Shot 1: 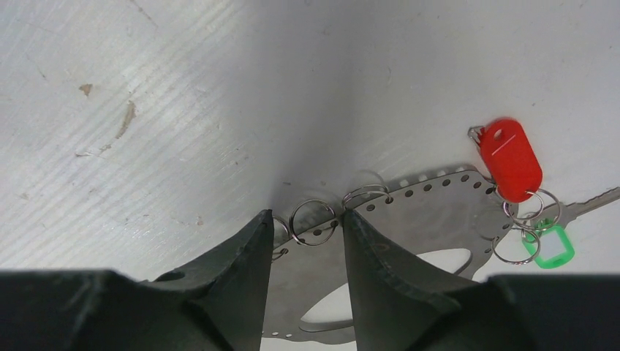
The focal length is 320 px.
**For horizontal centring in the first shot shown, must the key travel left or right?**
Left

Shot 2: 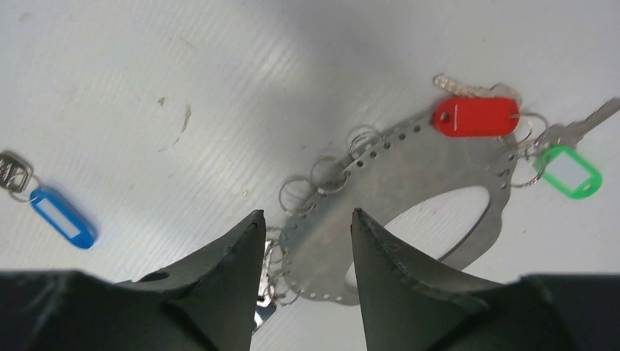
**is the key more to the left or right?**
Right

